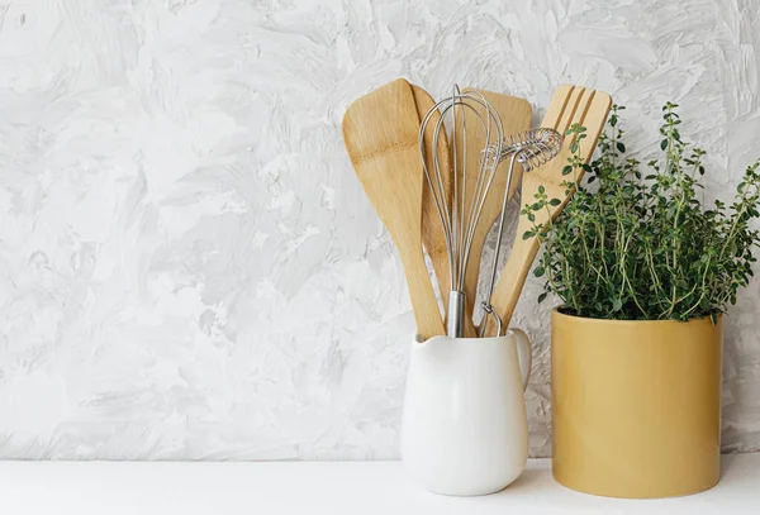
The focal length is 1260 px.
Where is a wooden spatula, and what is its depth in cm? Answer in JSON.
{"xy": [394, 182], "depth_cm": 100.0}
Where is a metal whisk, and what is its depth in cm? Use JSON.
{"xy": [483, 182], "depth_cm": 101.6}
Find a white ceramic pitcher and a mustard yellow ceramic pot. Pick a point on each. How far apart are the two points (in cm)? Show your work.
White ceramic pitcher: at (466, 413), depth ≈ 94.2 cm
Mustard yellow ceramic pot: at (636, 405), depth ≈ 93.6 cm
Difference in the image plane ≈ 12.6 cm
Depth difference = 94.2 - 93.6 = 0.6 cm
Distance = √(difference in the image plane² + depth difference²) = √(12.6² + 0.6²) = 12.6 cm
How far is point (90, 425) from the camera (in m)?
1.05
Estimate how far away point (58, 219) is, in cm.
103.9
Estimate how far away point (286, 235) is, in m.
1.04
